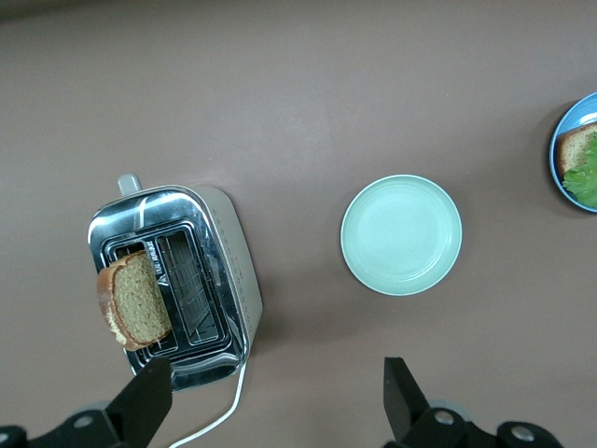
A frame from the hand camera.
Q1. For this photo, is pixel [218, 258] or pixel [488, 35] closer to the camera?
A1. Pixel [218, 258]

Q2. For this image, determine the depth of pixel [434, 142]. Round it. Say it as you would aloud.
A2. Fifty-nine centimetres

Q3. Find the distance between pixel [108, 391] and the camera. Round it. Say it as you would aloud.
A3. Sixty-four centimetres

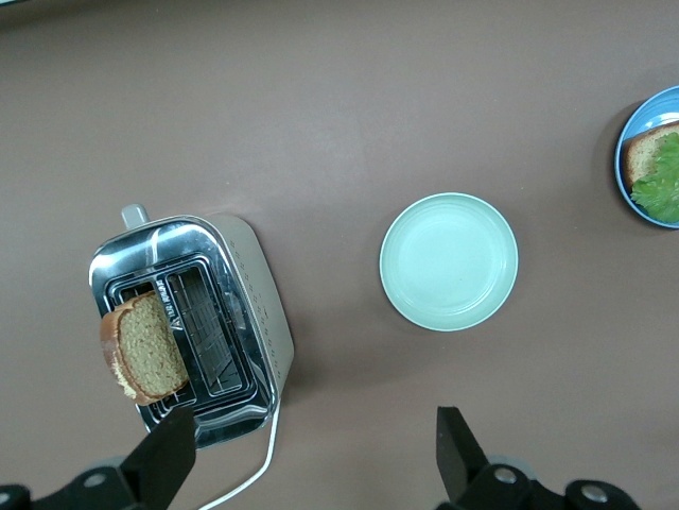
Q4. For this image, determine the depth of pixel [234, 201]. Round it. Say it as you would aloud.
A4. Fifty-nine centimetres

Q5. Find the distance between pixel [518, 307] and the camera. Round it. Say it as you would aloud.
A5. Sixty-two centimetres

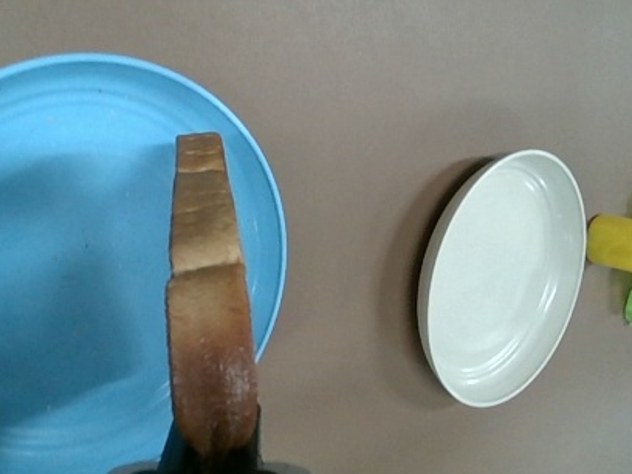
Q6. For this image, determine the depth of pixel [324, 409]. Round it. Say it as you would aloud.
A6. Forty centimetres

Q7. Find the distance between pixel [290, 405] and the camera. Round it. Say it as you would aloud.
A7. Thirty-eight centimetres

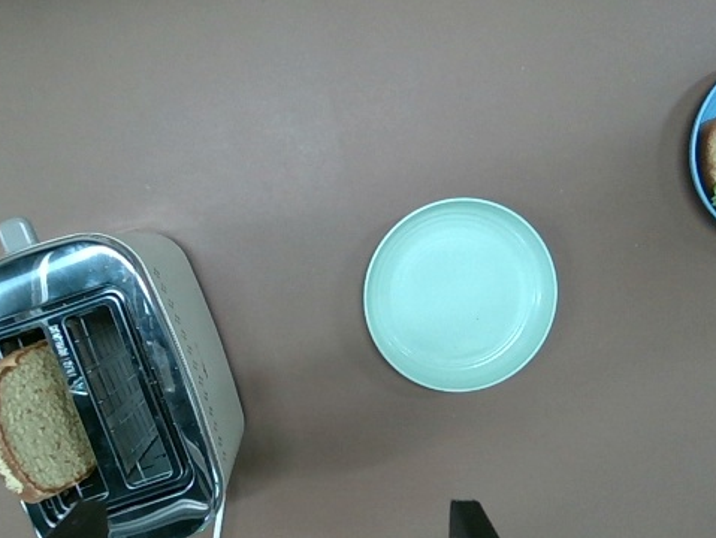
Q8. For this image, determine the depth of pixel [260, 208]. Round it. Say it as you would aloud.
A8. Fifty-nine centimetres

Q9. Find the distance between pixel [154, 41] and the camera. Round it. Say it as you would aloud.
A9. Fifty-seven centimetres

